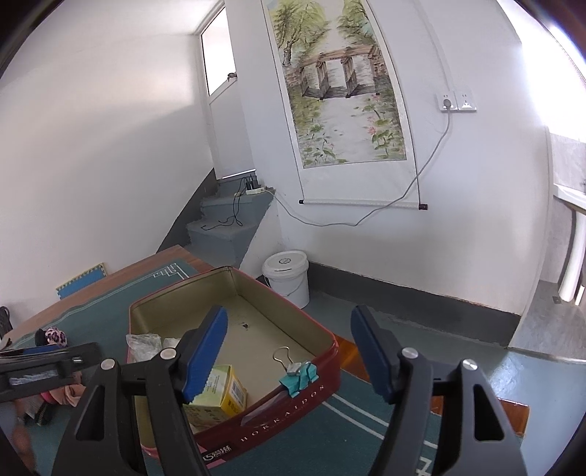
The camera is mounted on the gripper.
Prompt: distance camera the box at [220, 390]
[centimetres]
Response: ~14.2 centimetres

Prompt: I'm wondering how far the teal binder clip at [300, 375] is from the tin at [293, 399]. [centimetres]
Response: ~2.4 centimetres

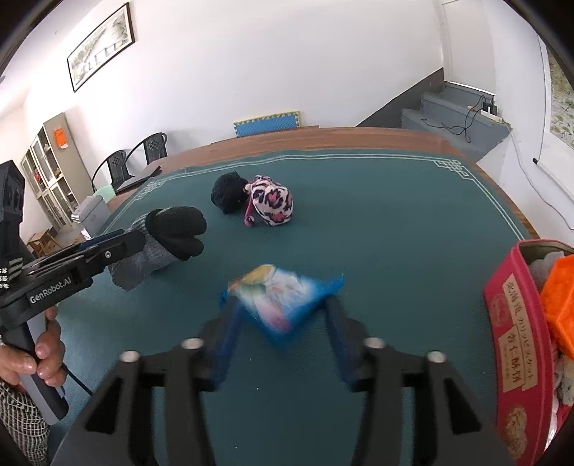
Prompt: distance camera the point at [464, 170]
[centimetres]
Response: ~29.4 centimetres

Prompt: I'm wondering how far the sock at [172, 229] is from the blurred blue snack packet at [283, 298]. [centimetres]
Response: ~10.8 centimetres

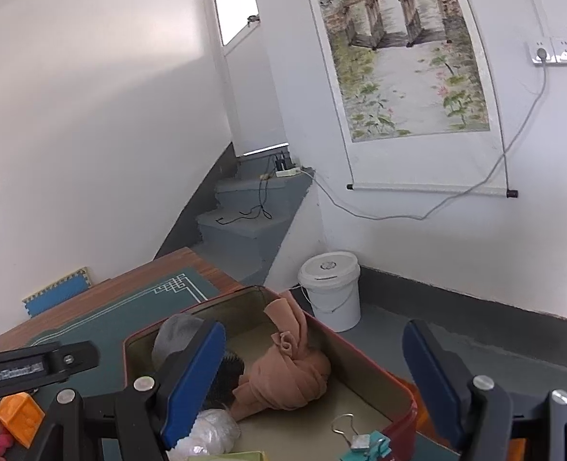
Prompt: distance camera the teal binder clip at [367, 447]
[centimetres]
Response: ~11.0 centimetres

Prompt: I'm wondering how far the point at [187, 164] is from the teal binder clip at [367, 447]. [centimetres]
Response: ~222.0 centimetres

